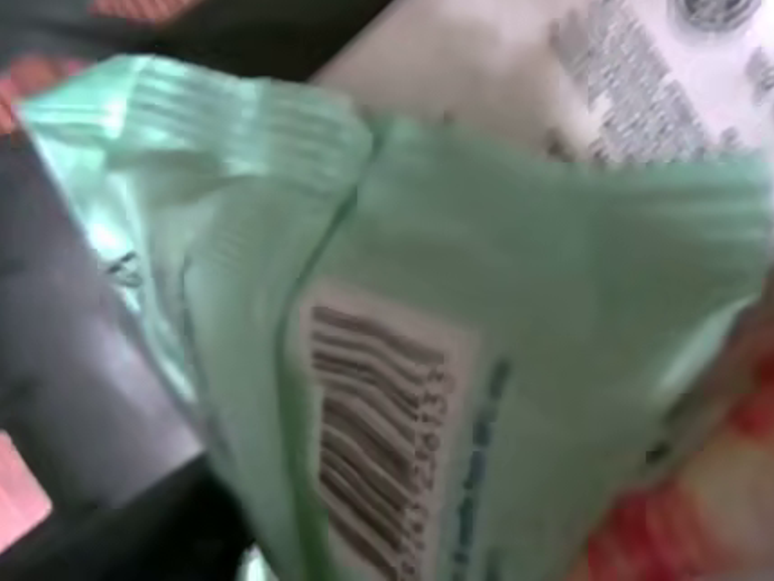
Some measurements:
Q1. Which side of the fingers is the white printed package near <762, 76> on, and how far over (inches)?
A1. For the white printed package near <762, 76>: 1.1 in right.

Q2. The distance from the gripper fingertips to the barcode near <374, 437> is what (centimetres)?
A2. The gap is 3.9 cm.

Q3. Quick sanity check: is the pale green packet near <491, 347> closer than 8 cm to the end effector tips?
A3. Yep

